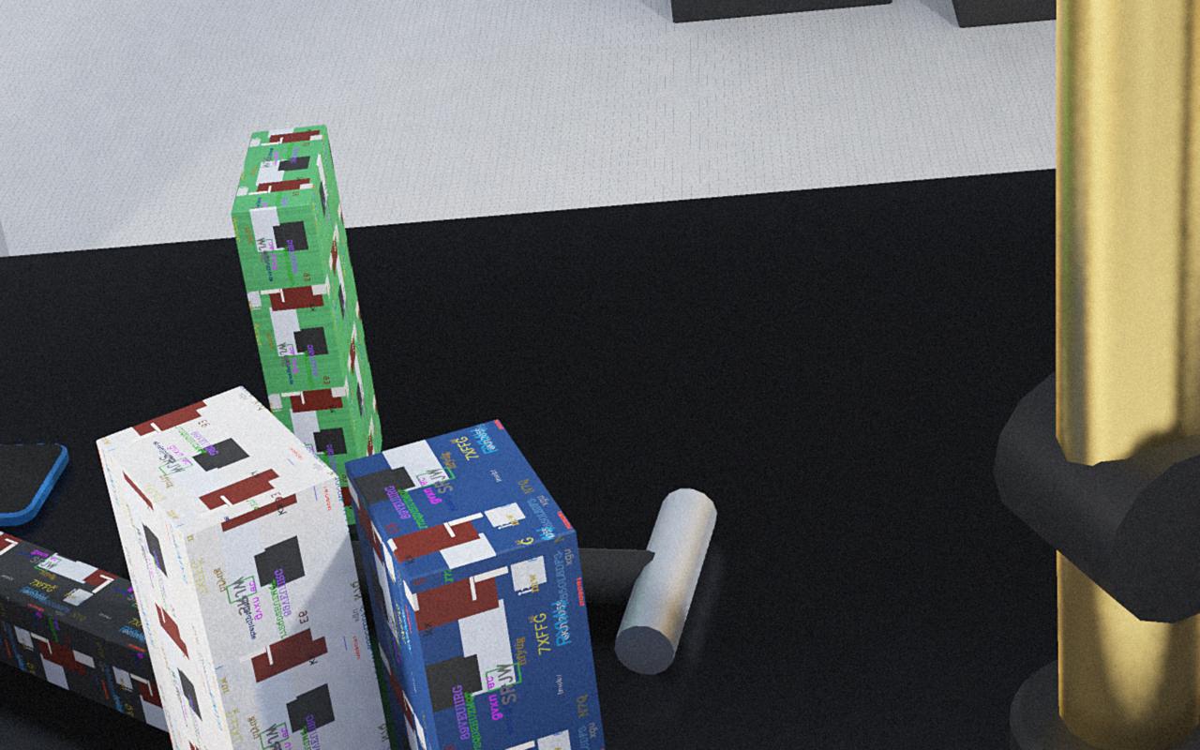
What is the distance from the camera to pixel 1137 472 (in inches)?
33.09

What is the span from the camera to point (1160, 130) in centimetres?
78.5

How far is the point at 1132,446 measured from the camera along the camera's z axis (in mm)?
845

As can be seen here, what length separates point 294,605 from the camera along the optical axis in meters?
0.910

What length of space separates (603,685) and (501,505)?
17.7 cm

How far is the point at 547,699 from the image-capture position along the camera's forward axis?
906 mm

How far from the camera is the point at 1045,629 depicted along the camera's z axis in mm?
1045

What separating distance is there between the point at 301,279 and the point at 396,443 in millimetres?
167

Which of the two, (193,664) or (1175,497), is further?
(193,664)

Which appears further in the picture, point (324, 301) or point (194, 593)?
point (324, 301)

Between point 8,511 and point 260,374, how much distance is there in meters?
0.175

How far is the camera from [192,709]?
0.958m

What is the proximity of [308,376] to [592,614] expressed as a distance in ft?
0.584

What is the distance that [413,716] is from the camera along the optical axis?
94.0cm

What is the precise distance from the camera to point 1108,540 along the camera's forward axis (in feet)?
2.761

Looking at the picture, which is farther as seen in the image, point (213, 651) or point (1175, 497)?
point (213, 651)

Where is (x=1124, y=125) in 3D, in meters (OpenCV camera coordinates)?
(0.174, -0.083, 0.785)

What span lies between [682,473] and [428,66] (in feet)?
7.476

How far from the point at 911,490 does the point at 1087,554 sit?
11.78 inches

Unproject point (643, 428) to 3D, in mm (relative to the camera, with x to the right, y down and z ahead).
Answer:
(23, 28, 1231)

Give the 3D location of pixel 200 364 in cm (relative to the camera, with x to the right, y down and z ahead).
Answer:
(-22.7, -0.6, 134.5)

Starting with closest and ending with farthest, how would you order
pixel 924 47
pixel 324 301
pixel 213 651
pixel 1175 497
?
pixel 1175 497, pixel 213 651, pixel 324 301, pixel 924 47

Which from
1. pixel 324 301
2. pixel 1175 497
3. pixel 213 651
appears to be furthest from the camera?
pixel 324 301
